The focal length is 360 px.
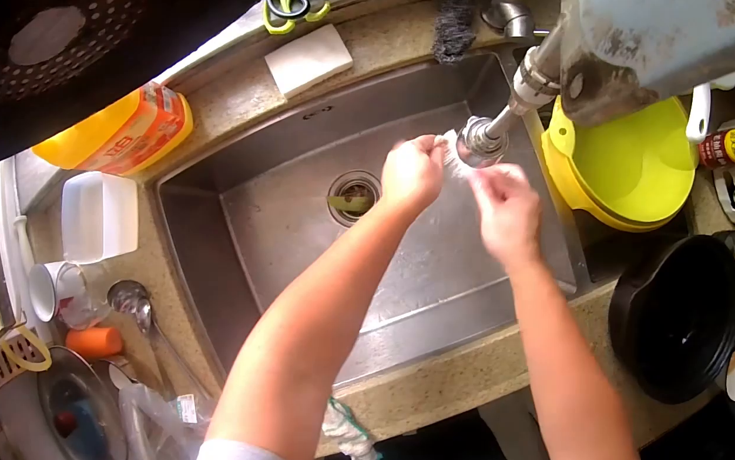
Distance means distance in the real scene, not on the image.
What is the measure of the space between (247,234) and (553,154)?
567 millimetres

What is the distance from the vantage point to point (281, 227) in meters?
0.69

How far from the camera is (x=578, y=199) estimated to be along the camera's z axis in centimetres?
41.9

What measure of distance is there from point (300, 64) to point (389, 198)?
22.0cm

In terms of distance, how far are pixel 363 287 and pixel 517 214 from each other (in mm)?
178

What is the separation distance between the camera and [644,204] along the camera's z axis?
1.404 feet

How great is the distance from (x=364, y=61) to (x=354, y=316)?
33.5cm

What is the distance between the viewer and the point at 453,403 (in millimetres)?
455

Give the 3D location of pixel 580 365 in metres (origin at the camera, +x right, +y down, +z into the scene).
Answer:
(0.204, 0.130, 0.288)

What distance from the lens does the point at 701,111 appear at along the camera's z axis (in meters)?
0.29

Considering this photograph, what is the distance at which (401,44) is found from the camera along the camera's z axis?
1.497 ft

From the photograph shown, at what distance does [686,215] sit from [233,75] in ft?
2.50

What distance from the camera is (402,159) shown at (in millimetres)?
451

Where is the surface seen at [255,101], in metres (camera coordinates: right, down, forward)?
(-0.161, -0.179, 0.467)

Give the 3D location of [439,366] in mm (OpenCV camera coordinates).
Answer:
(94, 184, 457)

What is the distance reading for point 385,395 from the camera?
463 millimetres

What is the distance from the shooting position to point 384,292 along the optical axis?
0.70 m

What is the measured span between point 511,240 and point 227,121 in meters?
0.41
